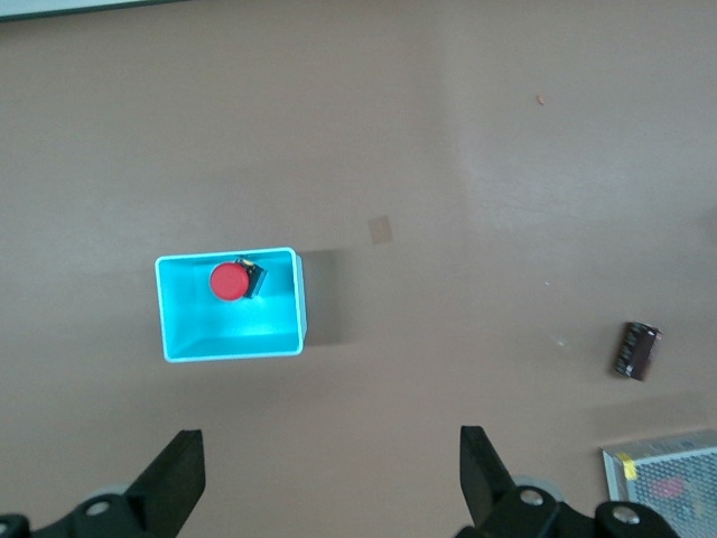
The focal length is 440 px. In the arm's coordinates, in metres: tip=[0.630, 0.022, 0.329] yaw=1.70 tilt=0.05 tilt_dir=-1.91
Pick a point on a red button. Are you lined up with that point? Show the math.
Red button: pixel (230, 279)
Spot straight below the gripper: (367, 308)
Error right in the image ≈ -0.132 m
Error up in the image ≈ 0.042 m
Image right, in the arm's axes = (cos(yaw), sin(yaw)) = (cos(1.70), sin(1.70)) = (-0.129, 0.992)
Image up, in the arm's axes = (-sin(yaw), cos(yaw)) = (-0.992, -0.129)
Move = error right × image right + error up × image up = -0.132 × (-0.129, 0.992) + 0.042 × (-0.992, -0.129) = (-0.025, -0.136) m
Goal = tip + move = (0.630, 0.022) + (-0.025, -0.136) = (0.605, -0.114) m
Distance to move = √((-0.025)² + (-0.136)²) = 0.138 m
Lined up (within 0.02 m)? 0.138 ≥ 0.02, so no
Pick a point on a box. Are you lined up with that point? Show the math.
Box: pixel (205, 327)
Spot straight below the gripper: (367, 308)
Error right in the image ≈ -0.190 m
Error up in the image ≈ -0.020 m
Image right, in the arm's axes = (cos(yaw), sin(yaw)) = (cos(1.70), sin(1.70)) = (-0.129, 0.992)
Image up, in the arm's axes = (-sin(yaw), cos(yaw)) = (-0.992, -0.129)
Move = error right × image right + error up × image up = -0.190 × (-0.129, 0.992) + (-0.020) × (-0.992, -0.129) = (0.044, -0.186) m
Goal = tip + move = (0.630, 0.022) + (0.044, -0.186) = (0.674, -0.164) m
Distance to move = √(0.044² + (-0.186)²) = 0.191 m
Lined up (within 0.02 m)? 0.191 ≥ 0.02, so no
